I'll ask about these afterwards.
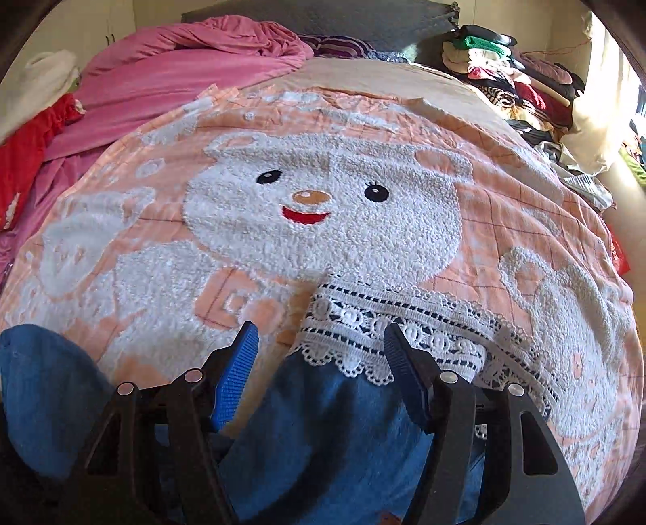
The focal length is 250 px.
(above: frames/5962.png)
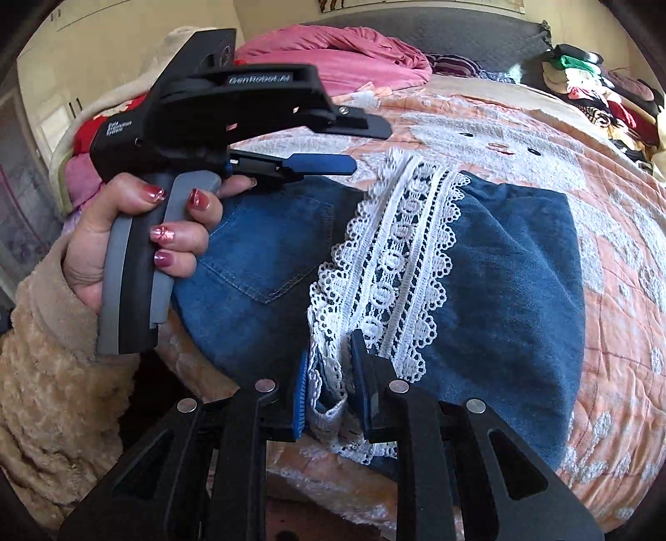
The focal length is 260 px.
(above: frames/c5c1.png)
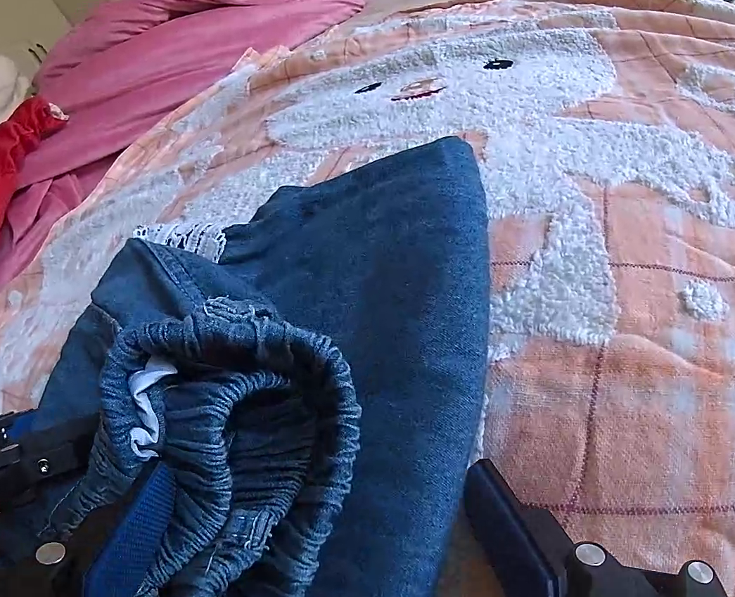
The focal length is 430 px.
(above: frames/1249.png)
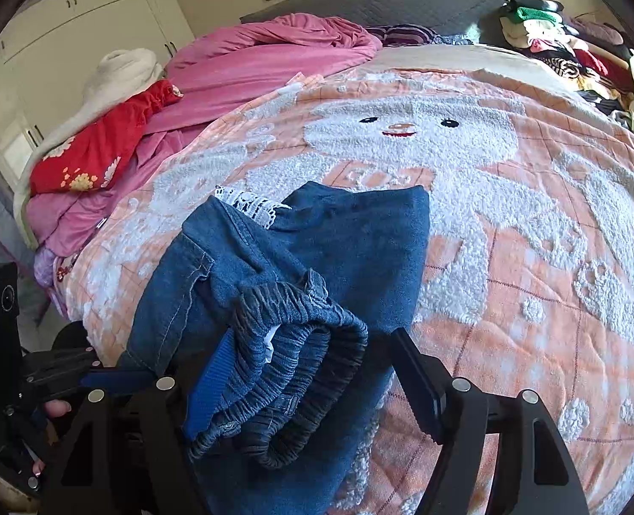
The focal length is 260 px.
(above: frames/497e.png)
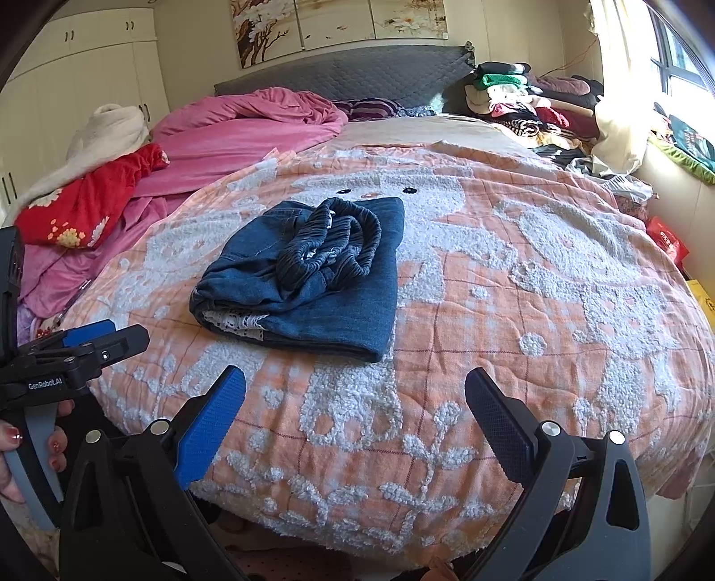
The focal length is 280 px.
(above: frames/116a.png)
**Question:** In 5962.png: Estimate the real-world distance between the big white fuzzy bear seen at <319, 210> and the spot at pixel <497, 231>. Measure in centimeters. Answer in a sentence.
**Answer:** The segment joining the big white fuzzy bear seen at <319, 210> and the spot at pixel <497, 231> has a length of 18.4 centimetres.

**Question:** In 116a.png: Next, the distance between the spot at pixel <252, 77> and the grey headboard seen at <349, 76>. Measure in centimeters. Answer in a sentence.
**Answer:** The actual distance between the spot at pixel <252, 77> and the grey headboard seen at <349, 76> is close to 86.4 centimetres.

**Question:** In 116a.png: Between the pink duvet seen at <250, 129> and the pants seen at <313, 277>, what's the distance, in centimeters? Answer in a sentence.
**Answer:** distance from the pink duvet seen at <250, 129> to the pants seen at <313, 277> is roughly 79.1 centimetres

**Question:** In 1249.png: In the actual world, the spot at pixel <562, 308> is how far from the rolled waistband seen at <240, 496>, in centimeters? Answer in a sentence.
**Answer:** The Euclidean distance from the spot at pixel <562, 308> to the rolled waistband seen at <240, 496> measures 10.7 centimetres.

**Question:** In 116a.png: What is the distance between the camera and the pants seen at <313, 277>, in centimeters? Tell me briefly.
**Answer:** The pants seen at <313, 277> sit 21.7 centimetres from the camera.

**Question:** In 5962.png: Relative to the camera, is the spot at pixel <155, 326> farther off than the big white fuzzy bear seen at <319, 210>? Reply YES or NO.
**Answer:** NO

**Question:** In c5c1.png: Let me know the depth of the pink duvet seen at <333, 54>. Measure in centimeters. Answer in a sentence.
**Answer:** Along the camera's viewing axis, the pink duvet seen at <333, 54> is 57.5 centimetres out.

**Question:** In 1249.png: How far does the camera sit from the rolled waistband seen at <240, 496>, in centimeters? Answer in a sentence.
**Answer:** The range from the camera to the rolled waistband seen at <240, 496> is 9.4 centimetres.

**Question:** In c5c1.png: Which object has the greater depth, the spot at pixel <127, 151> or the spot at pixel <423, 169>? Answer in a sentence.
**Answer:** As for the spot at pixel <127, 151> and the spot at pixel <423, 169>, the farther away is the spot at pixel <423, 169>.

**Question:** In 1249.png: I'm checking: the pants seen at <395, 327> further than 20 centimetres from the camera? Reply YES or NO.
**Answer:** NO

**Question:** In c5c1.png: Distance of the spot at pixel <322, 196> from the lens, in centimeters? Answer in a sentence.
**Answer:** The image puts the spot at pixel <322, 196> at a depth of 21.3 centimetres.

